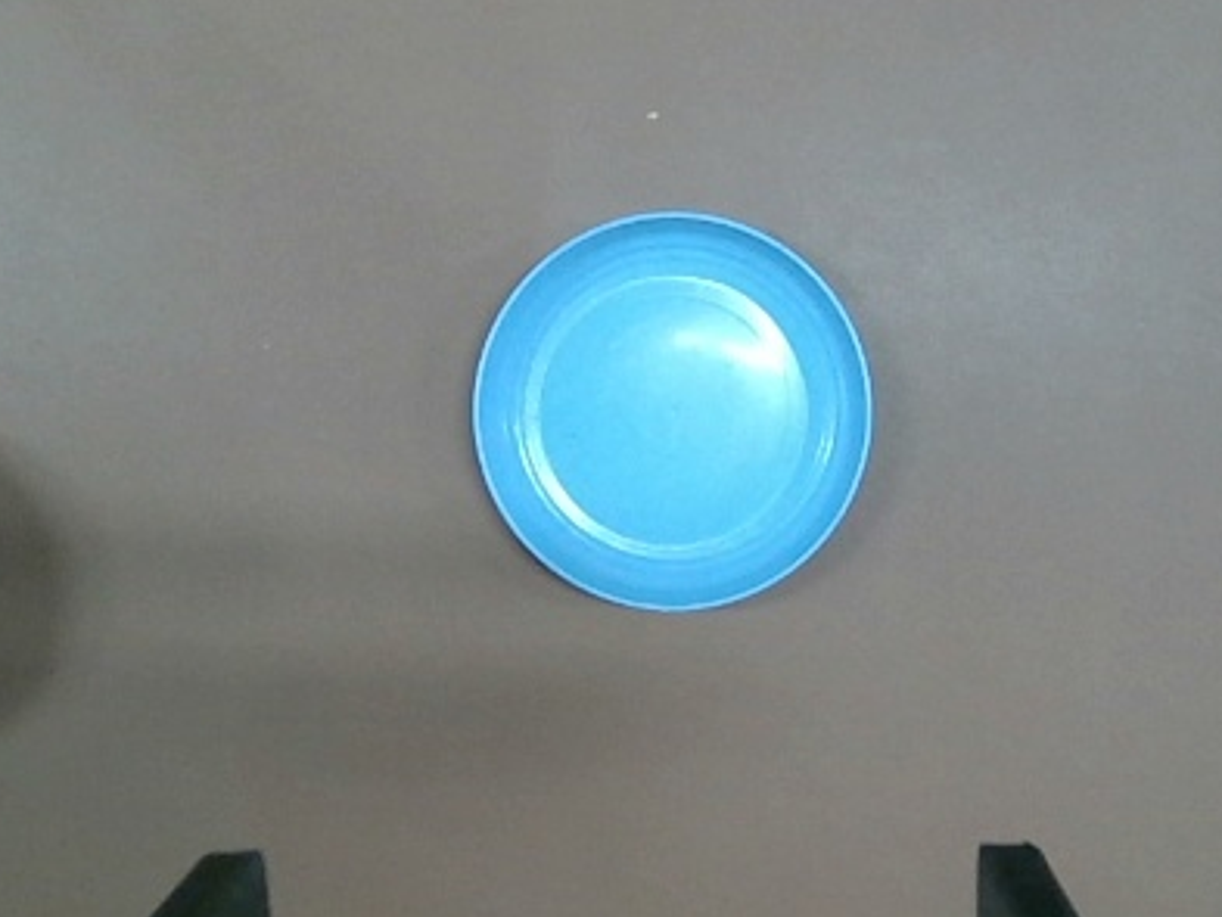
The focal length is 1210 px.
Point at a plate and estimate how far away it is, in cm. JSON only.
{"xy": [673, 377], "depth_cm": 61.1}
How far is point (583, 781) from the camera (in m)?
0.629
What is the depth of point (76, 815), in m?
0.633
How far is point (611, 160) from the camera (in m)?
0.615
